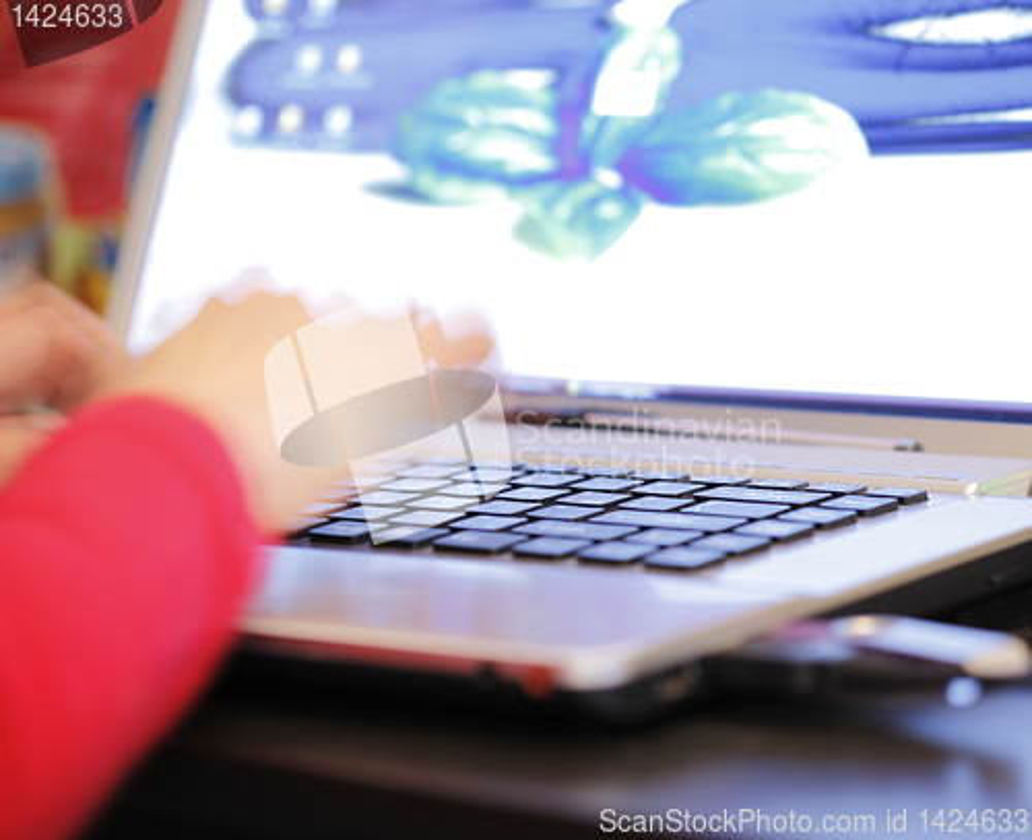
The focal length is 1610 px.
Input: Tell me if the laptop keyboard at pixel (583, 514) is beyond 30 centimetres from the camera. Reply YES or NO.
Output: YES
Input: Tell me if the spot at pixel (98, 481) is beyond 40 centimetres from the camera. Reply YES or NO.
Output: YES
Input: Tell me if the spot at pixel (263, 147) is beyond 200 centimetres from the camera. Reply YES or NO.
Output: NO
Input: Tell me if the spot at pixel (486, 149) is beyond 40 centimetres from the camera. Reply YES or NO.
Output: YES
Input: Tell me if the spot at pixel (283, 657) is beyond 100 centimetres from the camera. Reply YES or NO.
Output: NO
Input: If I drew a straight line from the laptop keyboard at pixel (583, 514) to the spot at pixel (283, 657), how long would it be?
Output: approx. 16.6 centimetres
